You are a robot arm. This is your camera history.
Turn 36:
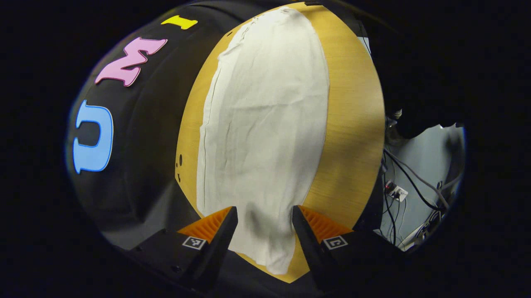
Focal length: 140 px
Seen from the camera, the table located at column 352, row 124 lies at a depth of 10.8cm.
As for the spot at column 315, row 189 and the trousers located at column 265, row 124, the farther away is the trousers located at column 265, row 124.
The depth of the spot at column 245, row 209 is 19.3cm.
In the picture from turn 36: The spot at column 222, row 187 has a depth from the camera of 24.4cm.
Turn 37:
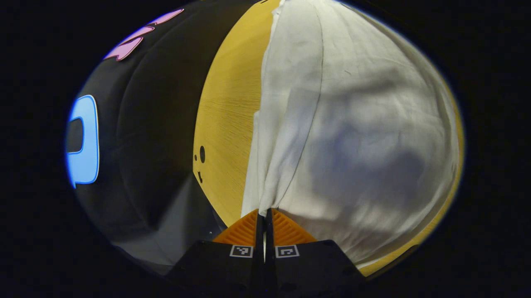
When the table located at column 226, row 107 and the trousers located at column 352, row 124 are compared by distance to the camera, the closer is the trousers.
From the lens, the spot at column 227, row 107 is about 25.5cm away.
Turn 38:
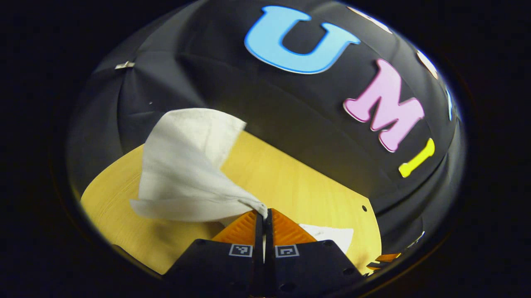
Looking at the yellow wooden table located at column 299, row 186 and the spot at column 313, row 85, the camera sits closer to the spot at column 313, row 85.
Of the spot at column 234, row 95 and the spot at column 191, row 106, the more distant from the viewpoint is the spot at column 191, row 106.
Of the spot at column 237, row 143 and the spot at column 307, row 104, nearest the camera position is the spot at column 307, row 104.
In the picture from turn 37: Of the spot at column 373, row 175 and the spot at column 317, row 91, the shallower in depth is the spot at column 373, row 175.
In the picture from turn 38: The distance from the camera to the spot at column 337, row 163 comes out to 51.4cm.
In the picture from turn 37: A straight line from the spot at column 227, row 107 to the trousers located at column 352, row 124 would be 24.0cm long.
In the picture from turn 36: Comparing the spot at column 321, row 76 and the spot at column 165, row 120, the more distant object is the spot at column 165, row 120.
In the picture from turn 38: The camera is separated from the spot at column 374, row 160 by 40.6cm.
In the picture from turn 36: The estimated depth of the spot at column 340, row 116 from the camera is 11.6cm.
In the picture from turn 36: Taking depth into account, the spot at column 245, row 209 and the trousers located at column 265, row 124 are 15.2cm apart.
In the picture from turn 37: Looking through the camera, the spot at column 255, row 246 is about 6.5cm away.
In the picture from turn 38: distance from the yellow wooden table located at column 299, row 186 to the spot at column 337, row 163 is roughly 21.5cm
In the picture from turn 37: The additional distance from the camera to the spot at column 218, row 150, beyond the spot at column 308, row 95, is 18.4cm.
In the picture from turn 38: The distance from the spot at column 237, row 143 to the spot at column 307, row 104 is 31.6cm.
